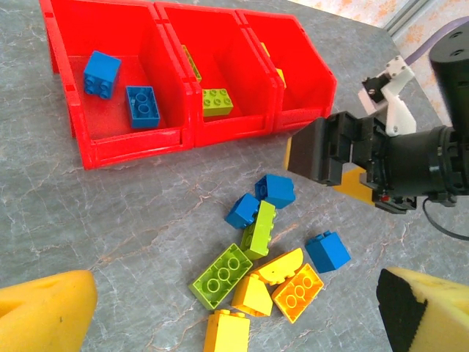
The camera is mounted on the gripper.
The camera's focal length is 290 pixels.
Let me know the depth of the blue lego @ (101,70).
approximately 12.9 inches

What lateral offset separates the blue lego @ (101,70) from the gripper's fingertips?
6.0 inches to the left

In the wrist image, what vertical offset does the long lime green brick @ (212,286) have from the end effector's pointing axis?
6.1 inches down

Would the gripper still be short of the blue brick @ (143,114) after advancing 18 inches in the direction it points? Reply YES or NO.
NO

